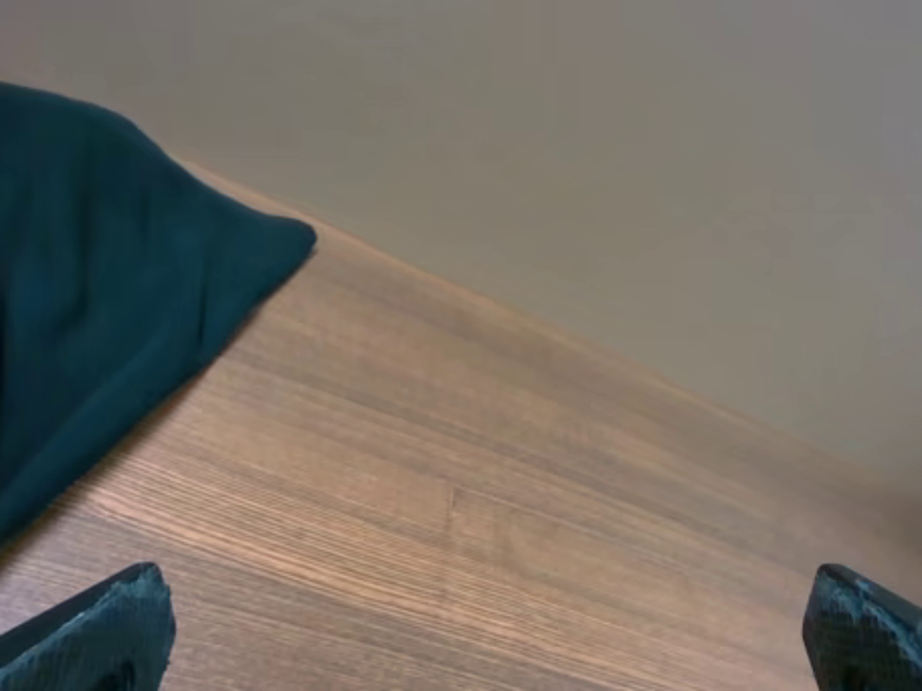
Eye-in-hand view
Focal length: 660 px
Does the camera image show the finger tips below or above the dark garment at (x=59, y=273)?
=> Below
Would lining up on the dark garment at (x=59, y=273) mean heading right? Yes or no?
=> No
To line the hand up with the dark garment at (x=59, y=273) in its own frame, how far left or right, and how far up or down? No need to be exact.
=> 0.23 m to the left, 0.03 m down
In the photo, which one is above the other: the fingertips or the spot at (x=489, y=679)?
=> The fingertips
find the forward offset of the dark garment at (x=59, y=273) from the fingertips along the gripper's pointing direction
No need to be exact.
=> Approx. 0.25 m
